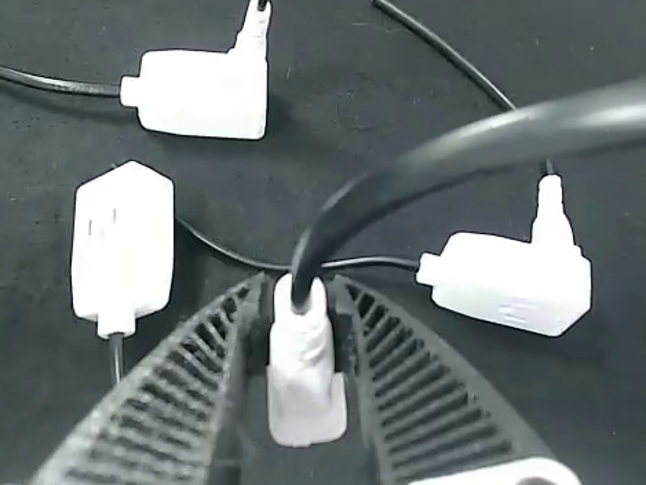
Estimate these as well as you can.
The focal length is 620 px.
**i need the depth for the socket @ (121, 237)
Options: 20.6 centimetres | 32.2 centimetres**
20.6 centimetres

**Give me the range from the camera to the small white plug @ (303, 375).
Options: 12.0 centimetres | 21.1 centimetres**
12.0 centimetres

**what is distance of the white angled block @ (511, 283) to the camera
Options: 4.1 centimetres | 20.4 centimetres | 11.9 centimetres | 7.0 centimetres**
20.4 centimetres

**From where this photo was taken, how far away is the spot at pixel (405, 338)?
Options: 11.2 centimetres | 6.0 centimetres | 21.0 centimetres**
11.2 centimetres

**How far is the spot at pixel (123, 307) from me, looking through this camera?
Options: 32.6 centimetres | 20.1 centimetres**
20.1 centimetres

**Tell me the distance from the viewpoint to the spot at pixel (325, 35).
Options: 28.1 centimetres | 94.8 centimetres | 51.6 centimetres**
28.1 centimetres

